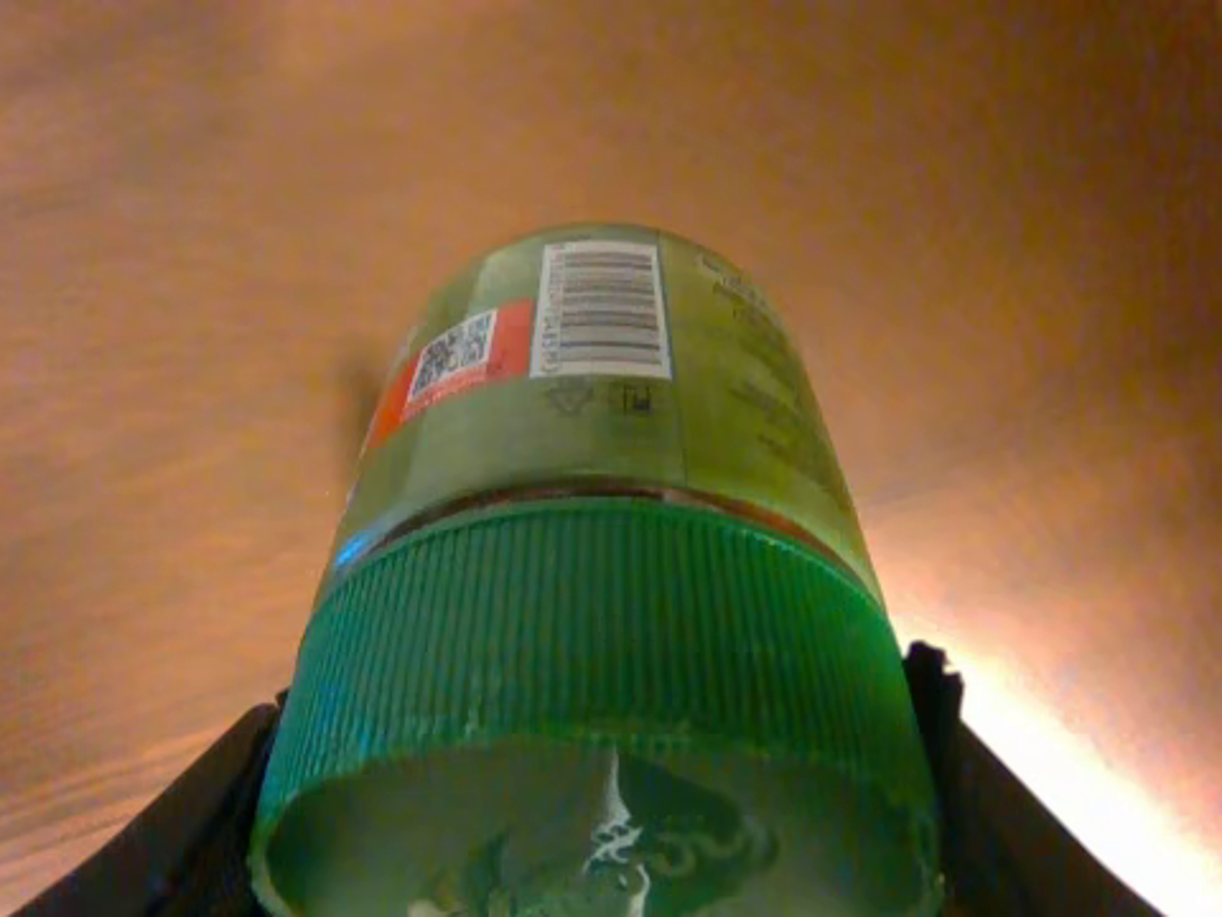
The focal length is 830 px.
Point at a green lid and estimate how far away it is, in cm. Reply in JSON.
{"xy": [609, 622], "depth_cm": 6.4}
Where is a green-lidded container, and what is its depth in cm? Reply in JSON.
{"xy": [599, 734], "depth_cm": 5.8}
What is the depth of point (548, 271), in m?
0.103
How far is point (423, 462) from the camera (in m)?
0.083
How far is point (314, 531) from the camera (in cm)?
36.5
